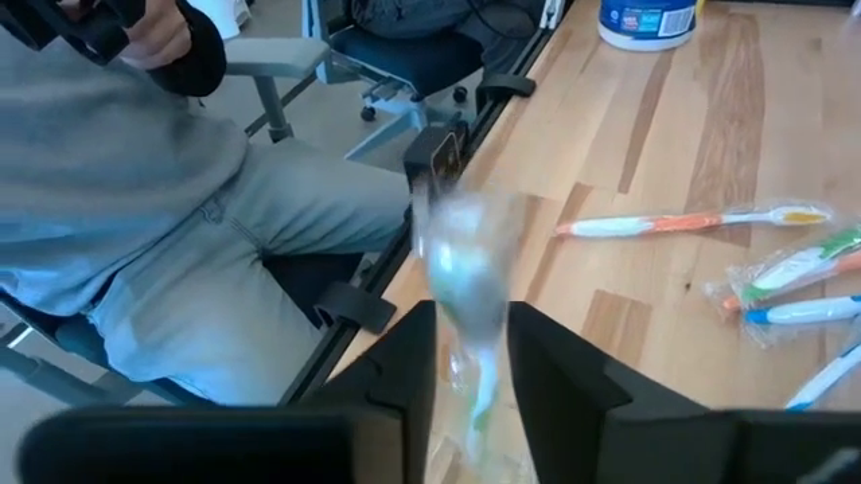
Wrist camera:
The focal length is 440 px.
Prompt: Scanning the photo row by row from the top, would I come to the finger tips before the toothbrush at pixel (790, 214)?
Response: no

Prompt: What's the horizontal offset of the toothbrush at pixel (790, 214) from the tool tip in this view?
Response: right 10 in

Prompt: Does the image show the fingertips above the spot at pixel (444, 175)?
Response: no

